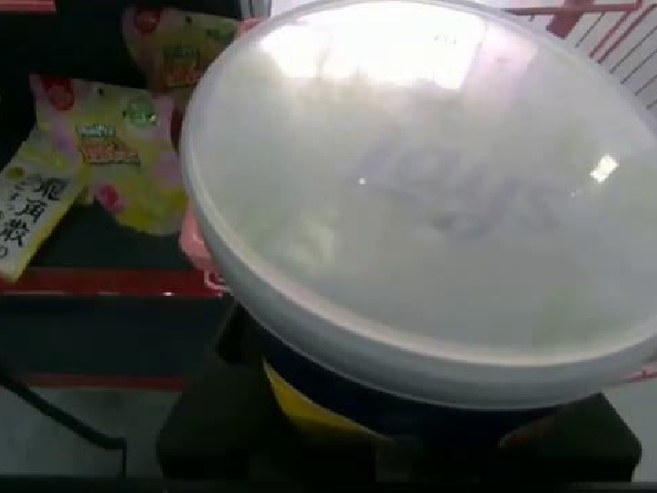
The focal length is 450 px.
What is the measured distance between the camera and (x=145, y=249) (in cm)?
61.4

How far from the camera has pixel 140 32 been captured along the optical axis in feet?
1.869

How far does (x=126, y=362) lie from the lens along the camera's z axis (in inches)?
36.61

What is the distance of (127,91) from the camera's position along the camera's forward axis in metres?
0.493

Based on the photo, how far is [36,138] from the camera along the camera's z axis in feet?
2.241

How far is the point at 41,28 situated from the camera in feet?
2.005

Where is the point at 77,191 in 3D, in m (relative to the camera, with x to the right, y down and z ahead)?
(-0.349, -0.077, 0.634)

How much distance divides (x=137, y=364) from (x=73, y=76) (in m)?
0.555

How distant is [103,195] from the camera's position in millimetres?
575

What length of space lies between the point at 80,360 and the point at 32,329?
0.137 m

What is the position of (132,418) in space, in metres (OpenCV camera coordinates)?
(-0.416, 0.365, 0.966)

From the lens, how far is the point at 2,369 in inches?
36.79

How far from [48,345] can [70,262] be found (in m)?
0.459

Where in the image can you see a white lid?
(446, 192)

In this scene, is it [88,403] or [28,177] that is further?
[88,403]

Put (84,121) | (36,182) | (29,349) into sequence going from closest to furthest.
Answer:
(84,121), (36,182), (29,349)

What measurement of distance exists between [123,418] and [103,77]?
68.9 cm
